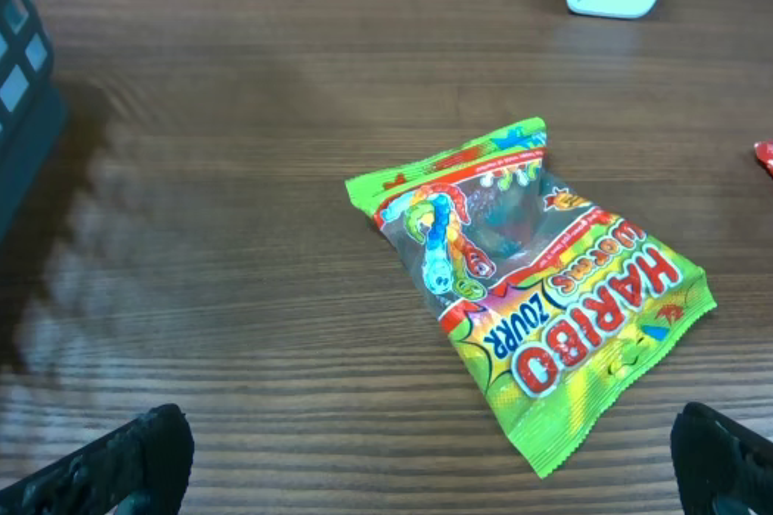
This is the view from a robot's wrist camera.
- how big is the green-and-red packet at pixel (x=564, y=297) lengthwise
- About 16.4 centimetres
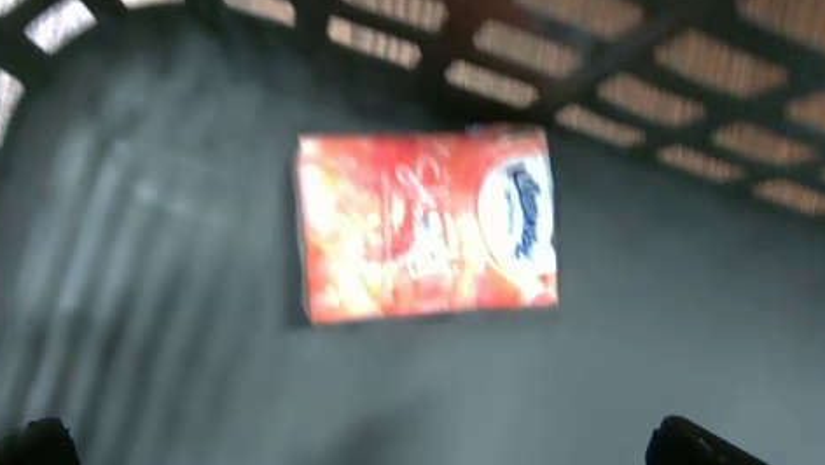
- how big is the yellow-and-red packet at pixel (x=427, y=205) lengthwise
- About 7.2 centimetres
